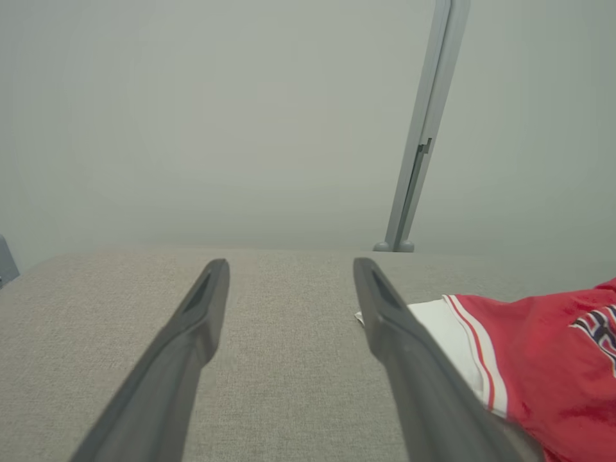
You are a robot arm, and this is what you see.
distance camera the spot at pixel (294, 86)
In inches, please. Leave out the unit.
25.5
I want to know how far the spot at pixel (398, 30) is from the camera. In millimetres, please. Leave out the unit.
622
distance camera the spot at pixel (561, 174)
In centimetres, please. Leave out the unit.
79.1
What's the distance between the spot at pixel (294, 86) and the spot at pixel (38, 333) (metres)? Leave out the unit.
0.583
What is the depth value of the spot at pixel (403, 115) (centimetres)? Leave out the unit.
69.4
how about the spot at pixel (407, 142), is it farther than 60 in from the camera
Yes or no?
No
